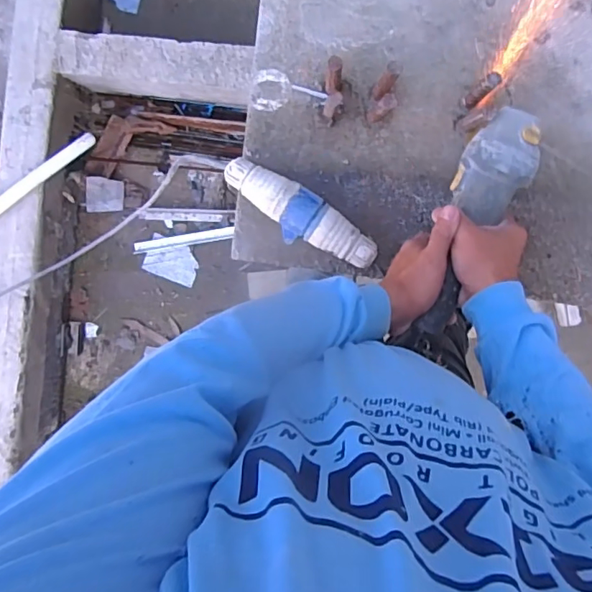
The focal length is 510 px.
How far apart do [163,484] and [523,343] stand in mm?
344

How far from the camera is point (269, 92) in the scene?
0.598 metres

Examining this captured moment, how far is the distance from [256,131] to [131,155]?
2.715 feet

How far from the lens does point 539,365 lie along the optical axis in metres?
0.450

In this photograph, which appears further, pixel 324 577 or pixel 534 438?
pixel 534 438

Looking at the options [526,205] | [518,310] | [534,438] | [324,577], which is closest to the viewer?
[324,577]

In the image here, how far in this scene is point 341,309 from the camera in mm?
448

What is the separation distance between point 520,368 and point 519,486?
0.172 m

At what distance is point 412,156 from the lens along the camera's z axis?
0.603 m

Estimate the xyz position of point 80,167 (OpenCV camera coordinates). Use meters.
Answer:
(-0.567, -0.347, 1.280)

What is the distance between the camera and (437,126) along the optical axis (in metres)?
0.596

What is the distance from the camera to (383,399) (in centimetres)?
32.9

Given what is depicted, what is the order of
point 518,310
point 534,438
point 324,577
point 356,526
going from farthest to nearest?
1. point 518,310
2. point 534,438
3. point 356,526
4. point 324,577

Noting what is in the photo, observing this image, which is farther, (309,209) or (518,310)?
(309,209)

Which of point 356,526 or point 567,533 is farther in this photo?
point 567,533

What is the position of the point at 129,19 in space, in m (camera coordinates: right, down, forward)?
(-0.449, -0.751, 1.269)

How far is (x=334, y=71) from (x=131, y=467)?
0.451 metres

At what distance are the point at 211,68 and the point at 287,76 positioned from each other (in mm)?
585

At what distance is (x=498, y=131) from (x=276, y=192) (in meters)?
0.248

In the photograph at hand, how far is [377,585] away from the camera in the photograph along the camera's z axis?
201 millimetres

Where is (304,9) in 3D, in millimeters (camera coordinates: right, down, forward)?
(11, -348, 574)

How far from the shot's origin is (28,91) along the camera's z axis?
111.9 centimetres

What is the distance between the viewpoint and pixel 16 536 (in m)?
0.187
